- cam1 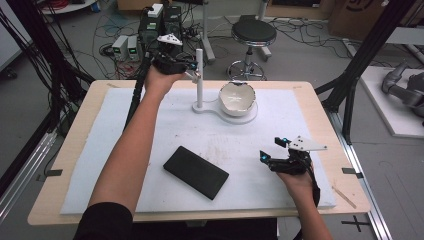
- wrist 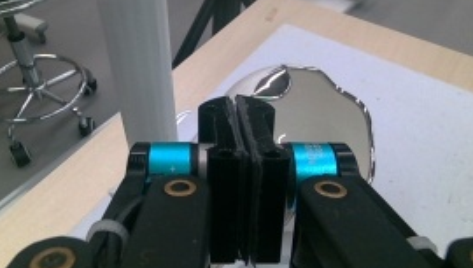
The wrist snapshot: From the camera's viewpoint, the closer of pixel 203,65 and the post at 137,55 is the post at 137,55.
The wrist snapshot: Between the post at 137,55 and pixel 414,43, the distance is 570 mm.
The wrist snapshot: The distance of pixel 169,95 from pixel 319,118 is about 227 mm.
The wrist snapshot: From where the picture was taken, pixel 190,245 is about 60 mm away.
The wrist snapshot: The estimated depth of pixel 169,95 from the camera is 129 mm.
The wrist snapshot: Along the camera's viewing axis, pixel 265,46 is 522 mm out.
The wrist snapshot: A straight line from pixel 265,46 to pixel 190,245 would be 484 mm long.
